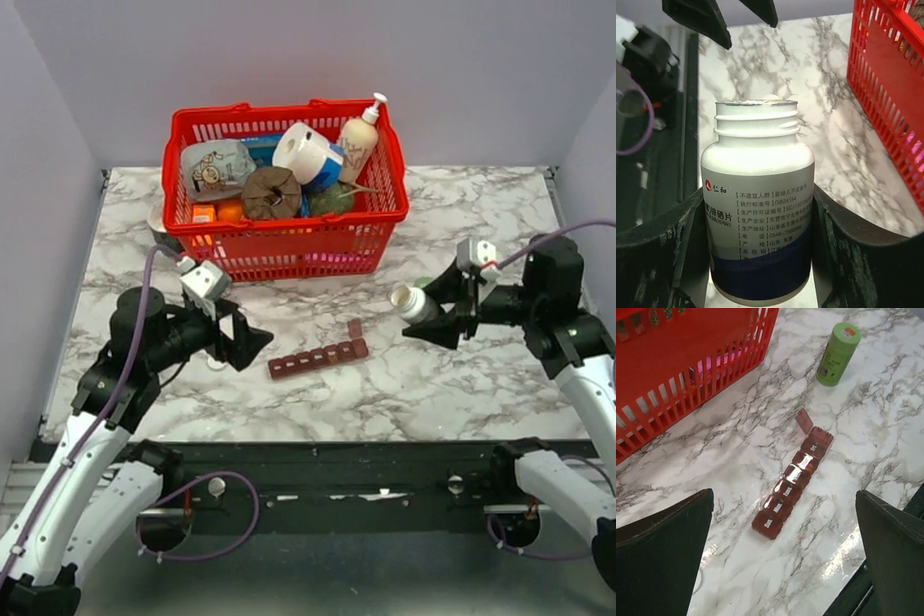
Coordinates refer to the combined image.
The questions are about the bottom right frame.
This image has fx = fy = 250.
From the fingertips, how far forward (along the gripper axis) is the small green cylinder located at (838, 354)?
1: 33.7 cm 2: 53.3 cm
1

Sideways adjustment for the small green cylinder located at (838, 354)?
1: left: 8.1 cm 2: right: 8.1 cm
2

